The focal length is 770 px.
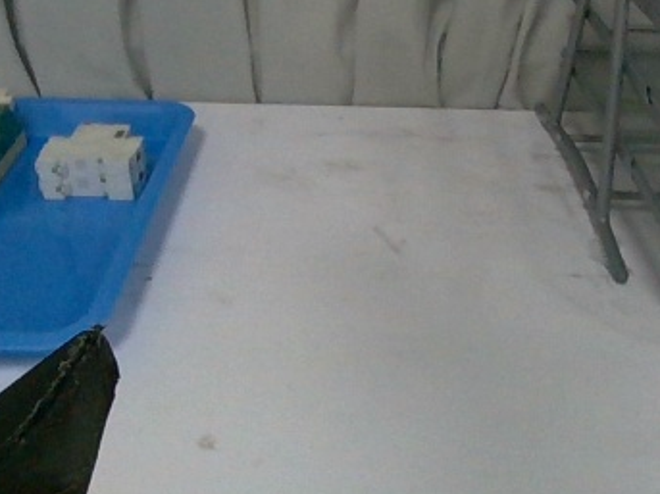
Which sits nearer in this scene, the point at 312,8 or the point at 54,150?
the point at 54,150

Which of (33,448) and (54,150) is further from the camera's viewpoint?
(54,150)

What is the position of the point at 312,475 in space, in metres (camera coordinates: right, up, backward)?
(-0.009, -0.118, -0.409)

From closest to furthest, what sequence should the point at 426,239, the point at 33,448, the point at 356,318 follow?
the point at 33,448 → the point at 356,318 → the point at 426,239

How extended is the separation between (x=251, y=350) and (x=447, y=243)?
180 mm

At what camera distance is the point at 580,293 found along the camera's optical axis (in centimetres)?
53.2

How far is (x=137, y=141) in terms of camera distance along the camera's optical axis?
620 mm

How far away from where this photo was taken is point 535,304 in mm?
522

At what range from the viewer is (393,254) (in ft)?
1.859

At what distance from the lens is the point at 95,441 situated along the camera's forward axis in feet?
0.321

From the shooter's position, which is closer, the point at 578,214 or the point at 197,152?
the point at 578,214

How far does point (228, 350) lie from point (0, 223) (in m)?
0.233

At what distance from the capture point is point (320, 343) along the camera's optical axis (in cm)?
49.2

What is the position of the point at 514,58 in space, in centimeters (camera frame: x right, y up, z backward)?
(17.6, 17.9, -71.3)

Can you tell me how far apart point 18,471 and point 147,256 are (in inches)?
19.45

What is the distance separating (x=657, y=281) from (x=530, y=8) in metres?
0.277

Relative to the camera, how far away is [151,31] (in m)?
0.704

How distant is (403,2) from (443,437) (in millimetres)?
401

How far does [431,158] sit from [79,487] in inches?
24.10

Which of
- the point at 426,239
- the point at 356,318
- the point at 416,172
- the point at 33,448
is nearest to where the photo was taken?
the point at 33,448

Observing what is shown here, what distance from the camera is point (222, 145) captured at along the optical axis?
70.0 centimetres

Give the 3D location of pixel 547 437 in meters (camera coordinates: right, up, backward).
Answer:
(0.120, -0.104, -0.432)

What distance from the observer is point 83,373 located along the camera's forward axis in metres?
0.092
